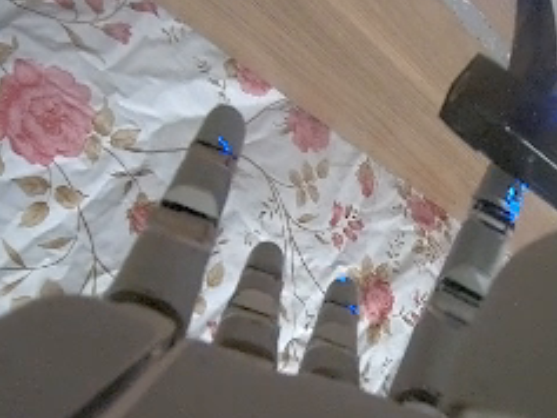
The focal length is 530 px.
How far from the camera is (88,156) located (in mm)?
515

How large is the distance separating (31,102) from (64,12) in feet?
0.26

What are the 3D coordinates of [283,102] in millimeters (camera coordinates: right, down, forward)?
(11, -112, 628)

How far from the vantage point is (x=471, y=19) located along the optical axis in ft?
1.33

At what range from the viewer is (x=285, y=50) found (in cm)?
54.3

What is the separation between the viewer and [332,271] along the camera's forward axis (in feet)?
2.02

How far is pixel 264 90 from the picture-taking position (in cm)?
61.3

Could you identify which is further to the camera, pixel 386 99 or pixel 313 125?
pixel 313 125

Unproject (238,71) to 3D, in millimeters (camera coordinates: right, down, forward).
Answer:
(-36, -134, 596)

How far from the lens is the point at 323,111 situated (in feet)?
2.05

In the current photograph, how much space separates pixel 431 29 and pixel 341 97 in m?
0.16

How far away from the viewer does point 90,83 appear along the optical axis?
0.52m

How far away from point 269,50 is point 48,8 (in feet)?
0.61

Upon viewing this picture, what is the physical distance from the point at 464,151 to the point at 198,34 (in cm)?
30.6

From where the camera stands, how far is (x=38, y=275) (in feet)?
1.60

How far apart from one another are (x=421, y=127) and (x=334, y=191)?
129 mm

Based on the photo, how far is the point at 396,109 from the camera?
1.845ft

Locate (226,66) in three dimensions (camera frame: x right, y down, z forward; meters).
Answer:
(-0.047, -0.136, 0.589)

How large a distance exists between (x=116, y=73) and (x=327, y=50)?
193 millimetres
